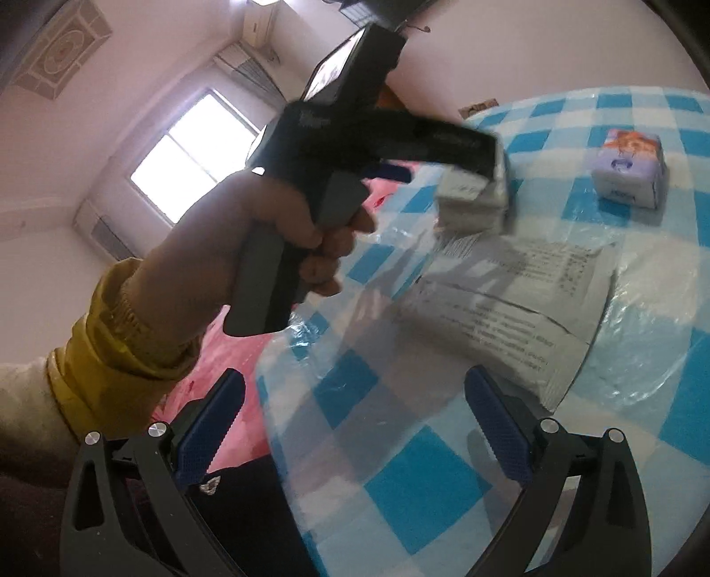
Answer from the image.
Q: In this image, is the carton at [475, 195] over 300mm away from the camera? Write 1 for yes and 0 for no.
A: 0
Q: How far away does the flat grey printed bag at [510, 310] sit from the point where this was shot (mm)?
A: 129mm.
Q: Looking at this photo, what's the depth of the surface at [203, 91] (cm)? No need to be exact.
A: 202cm.
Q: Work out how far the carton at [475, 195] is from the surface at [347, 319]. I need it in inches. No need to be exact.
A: 7in.
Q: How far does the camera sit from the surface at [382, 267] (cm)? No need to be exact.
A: 29cm.
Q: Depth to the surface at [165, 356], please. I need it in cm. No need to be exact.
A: 15cm.
